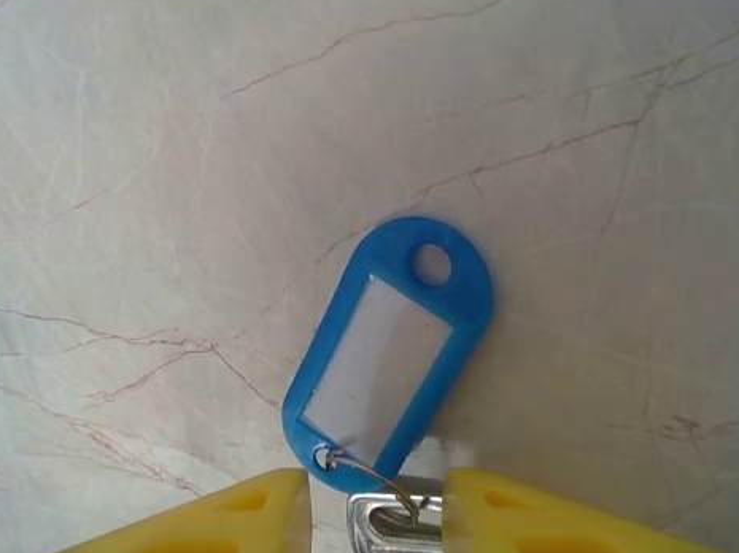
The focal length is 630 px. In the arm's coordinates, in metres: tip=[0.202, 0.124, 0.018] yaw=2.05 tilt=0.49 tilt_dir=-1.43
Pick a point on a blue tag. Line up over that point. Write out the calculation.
Blue tag: pixel (393, 358)
Spot straight below the gripper: (394, 474)
Error right in the image ≈ 0.000 m
Error up in the image ≈ 0.019 m
Image right, in the arm's axes = (cos(yaw), sin(yaw)) = (cos(2.05), sin(2.05)) = (-0.461, 0.887)
Image up, in the arm's axes = (-sin(yaw), cos(yaw)) = (-0.887, -0.461)
Move = error right · image right + error up · image up = 0.000 · (-0.461, 0.887) + 0.019 · (-0.887, -0.461) = (-0.017, -0.009) m
New position = tip + move = (0.202, 0.124) + (-0.017, -0.009) = (0.185, 0.115) m
Length of the move = √((-0.017)² + (-0.009)²) = 0.019 m
Already lined up (within 0.02 m)? 0.019 < 0.02, so yes
